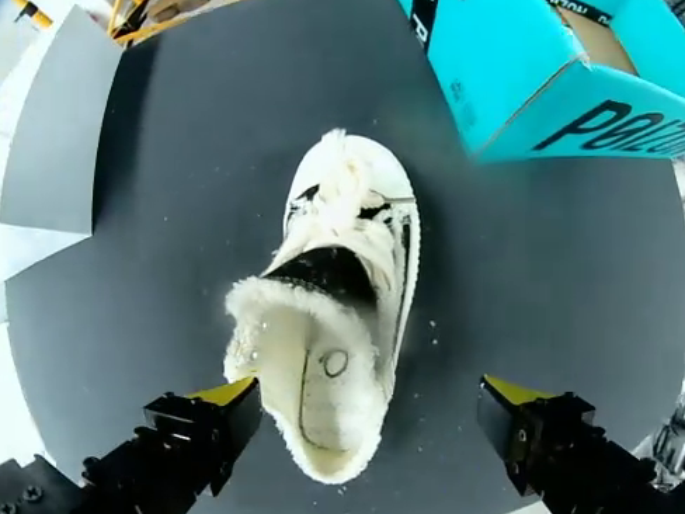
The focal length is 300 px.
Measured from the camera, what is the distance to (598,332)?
0.217m

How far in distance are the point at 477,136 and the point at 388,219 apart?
0.111 metres

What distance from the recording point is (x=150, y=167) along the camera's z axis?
0.256 metres

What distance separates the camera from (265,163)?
247 mm

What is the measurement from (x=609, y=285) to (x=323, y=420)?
0.312 m

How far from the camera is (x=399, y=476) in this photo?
0.224 m

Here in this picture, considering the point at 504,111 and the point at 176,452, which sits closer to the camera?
the point at 176,452

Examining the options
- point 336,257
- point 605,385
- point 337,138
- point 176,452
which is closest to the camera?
point 176,452

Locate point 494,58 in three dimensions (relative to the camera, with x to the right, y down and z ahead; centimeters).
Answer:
(9.2, -13.0, 14.0)

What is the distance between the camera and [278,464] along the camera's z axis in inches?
9.13

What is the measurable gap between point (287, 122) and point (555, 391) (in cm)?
36.6

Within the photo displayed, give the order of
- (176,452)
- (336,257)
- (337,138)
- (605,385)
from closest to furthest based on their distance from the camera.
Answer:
(176,452) → (336,257) → (337,138) → (605,385)

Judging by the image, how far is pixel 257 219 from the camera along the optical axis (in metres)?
0.245

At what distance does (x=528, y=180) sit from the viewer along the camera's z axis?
0.231 m

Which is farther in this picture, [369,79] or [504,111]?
[369,79]

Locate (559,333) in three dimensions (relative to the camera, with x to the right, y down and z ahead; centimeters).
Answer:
(20.5, 7.0, 22.1)

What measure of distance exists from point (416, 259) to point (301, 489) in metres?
0.251

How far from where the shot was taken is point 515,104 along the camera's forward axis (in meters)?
0.140

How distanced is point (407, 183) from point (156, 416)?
0.186 meters

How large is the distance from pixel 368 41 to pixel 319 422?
0.347m

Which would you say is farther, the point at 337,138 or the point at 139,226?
the point at 139,226

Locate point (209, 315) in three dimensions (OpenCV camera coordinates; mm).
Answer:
(-119, 50, 244)

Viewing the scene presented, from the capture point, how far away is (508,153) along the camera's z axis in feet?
0.704
